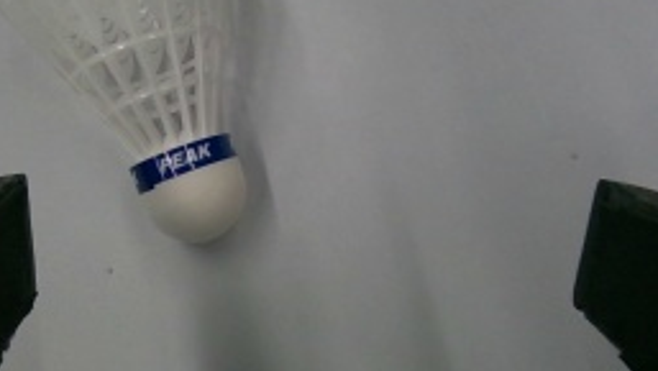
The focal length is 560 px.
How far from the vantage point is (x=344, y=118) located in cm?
15.4

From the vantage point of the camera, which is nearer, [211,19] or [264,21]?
[211,19]

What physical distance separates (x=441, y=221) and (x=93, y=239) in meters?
0.091

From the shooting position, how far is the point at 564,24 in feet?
0.552

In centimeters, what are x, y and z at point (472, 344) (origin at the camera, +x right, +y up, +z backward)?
(3.3, -3.8, -14.2)

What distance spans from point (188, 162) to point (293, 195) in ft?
0.113

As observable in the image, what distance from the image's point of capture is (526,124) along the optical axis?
0.521 feet

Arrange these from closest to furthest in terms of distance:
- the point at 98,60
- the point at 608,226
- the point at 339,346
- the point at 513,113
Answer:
the point at 608,226 < the point at 98,60 < the point at 339,346 < the point at 513,113

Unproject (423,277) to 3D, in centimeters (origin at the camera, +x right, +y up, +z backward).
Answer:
(2.3, -2.3, -14.5)

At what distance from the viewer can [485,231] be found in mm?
150

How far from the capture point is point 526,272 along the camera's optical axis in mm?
148

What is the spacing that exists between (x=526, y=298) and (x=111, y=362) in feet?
0.338

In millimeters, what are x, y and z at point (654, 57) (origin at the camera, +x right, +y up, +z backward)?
(90, 36, -168)

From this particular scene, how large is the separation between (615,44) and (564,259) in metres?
0.065

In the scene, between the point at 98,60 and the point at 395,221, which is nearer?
the point at 98,60

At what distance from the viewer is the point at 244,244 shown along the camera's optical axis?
143 millimetres

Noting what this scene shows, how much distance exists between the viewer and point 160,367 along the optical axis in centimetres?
13.3

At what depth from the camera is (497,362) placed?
0.464 feet

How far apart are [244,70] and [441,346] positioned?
0.089 meters

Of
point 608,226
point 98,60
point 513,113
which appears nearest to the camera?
point 608,226

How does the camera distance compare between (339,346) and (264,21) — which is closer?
(339,346)

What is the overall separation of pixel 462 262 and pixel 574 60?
2.66 inches

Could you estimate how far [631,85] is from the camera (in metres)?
0.165
